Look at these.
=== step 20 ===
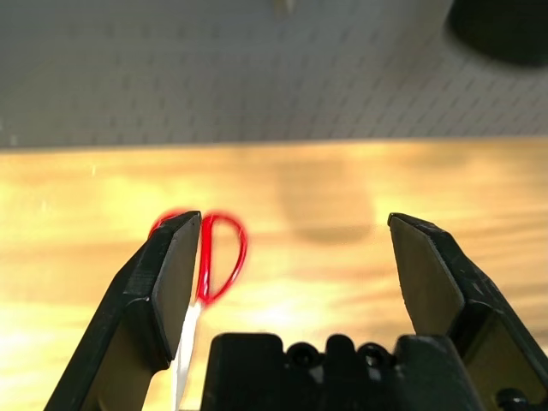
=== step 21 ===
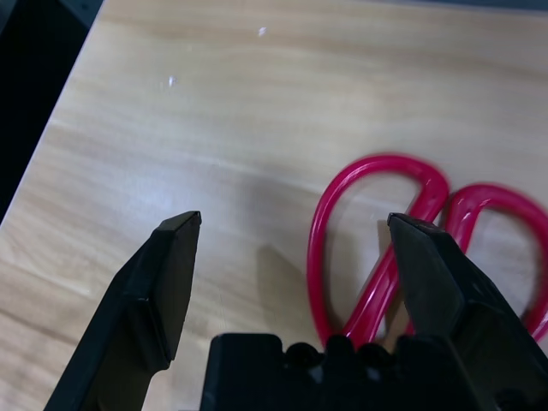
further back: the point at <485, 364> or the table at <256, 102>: the table at <256, 102>
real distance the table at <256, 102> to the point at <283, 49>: 3.1 cm
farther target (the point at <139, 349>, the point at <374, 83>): the point at <374, 83>
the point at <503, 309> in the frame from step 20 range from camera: 7.4 cm
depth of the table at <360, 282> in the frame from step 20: 31.2 cm
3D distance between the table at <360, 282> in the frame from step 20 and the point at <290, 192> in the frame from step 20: 11.2 cm
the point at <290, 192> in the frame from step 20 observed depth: 34.8 cm
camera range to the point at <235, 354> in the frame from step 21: 6.0 cm
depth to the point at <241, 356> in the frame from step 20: 6.3 cm
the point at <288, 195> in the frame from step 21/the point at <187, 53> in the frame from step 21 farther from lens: the point at <187, 53> in the frame from step 21
